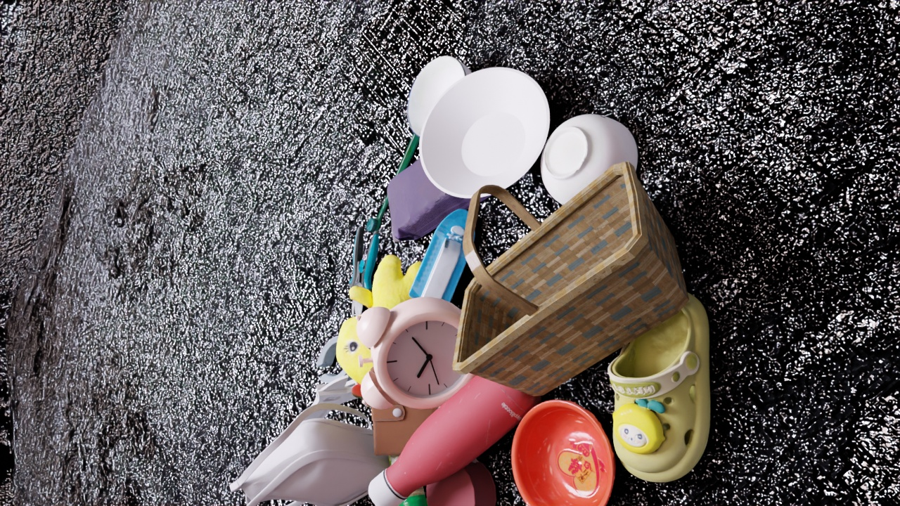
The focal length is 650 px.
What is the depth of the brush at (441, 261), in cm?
85.3
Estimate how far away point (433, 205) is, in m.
0.878
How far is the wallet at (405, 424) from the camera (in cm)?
85.6
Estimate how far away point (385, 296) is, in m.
0.860
